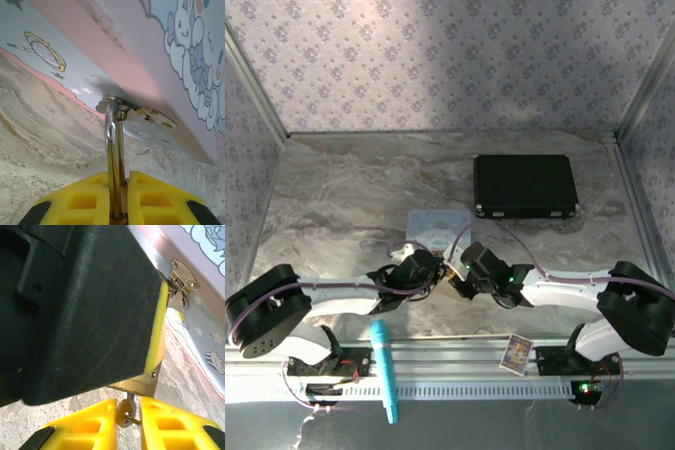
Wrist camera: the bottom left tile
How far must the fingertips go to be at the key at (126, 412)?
I estimate 0.5 cm.
